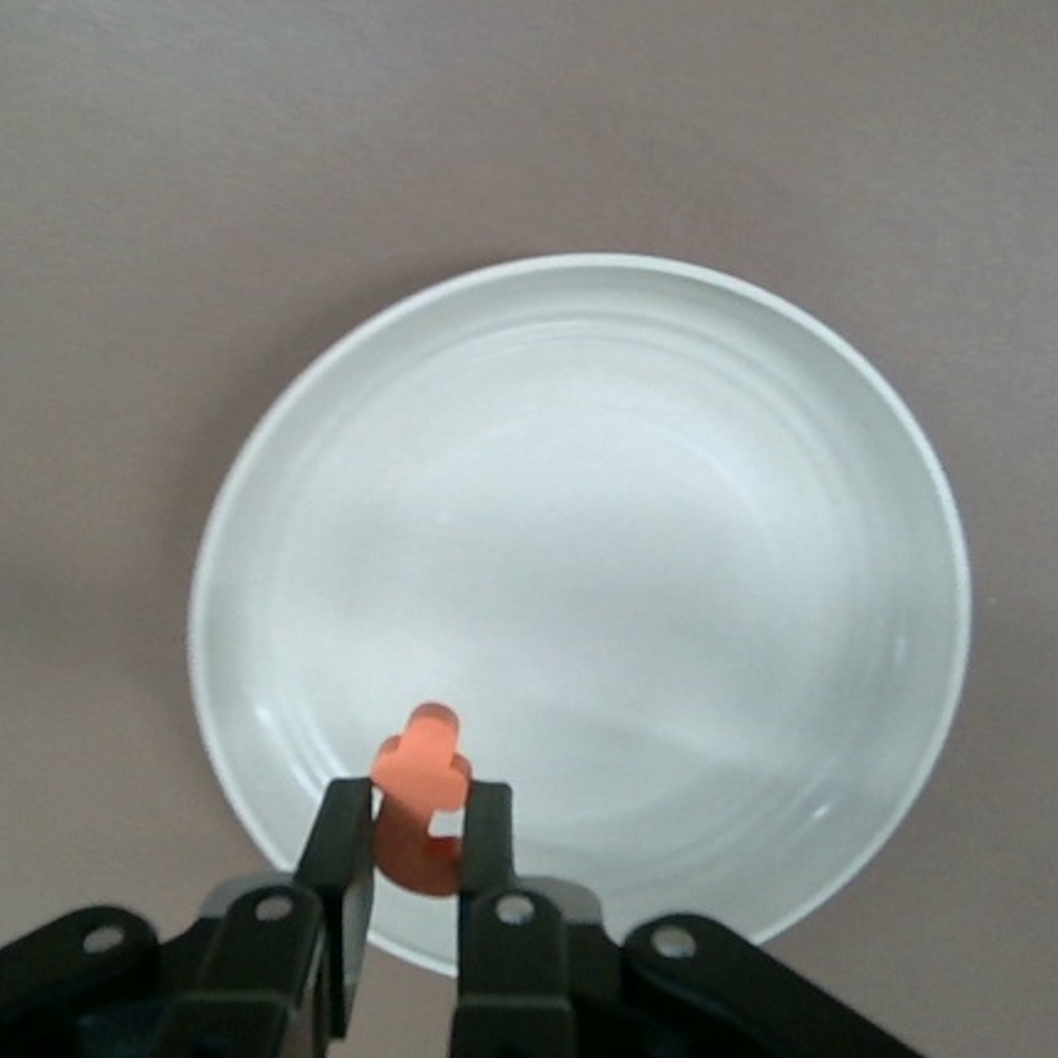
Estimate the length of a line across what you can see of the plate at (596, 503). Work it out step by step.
Actual size: about 19.5 cm
Edge pixels: (214, 507), (962, 666)
Apparent size = sqrt((962 - 214)^2 + (666 - 507)^2) = 765 px
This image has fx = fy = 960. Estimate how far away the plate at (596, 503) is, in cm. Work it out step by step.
Depth = focal length * actual size / apparent size = 960 * 19.5 / 765 = 24.5 cm
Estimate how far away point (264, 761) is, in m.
0.255
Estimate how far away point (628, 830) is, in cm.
27.7
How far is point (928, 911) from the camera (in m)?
0.293
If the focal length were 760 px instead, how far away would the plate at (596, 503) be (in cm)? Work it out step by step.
Depth = focal length * actual size / apparent size = 760 * 19.5 / 765 = 19.4 cm
